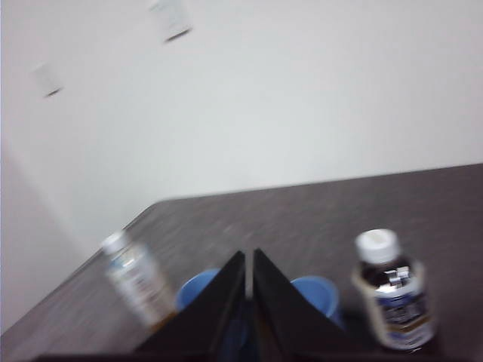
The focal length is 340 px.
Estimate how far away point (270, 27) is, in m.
0.754
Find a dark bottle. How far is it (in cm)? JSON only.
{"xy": [391, 294], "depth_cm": 29.8}
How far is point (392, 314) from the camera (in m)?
0.305
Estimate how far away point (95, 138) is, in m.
1.160
